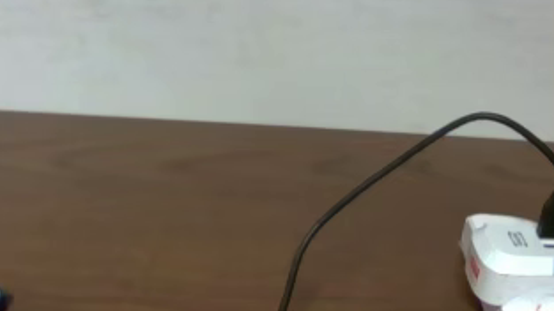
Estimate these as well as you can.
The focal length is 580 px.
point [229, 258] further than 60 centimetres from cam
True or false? false
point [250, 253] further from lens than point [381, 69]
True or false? false
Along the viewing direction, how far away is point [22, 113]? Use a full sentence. The camera sees point [22, 113] at a depth of 64.2 centimetres.
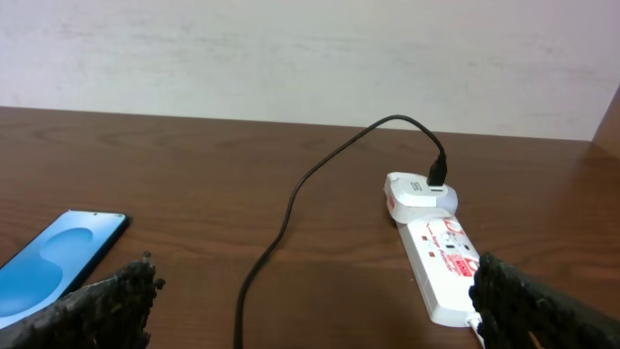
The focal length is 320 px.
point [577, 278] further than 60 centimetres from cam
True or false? false
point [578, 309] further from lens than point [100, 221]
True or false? false
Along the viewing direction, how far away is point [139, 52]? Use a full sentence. The camera sees point [139, 52] at a depth of 54.9 centimetres.
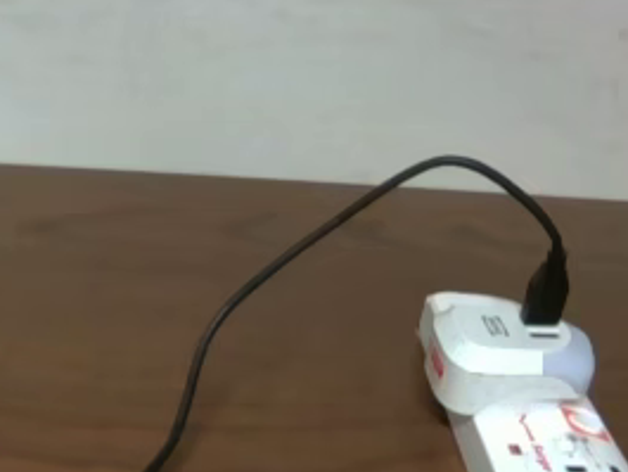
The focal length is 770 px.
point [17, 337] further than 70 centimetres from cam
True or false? false
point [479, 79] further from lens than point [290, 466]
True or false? true
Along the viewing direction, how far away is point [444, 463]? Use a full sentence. The camera sees point [444, 463] at a depth of 34.6 centimetres.
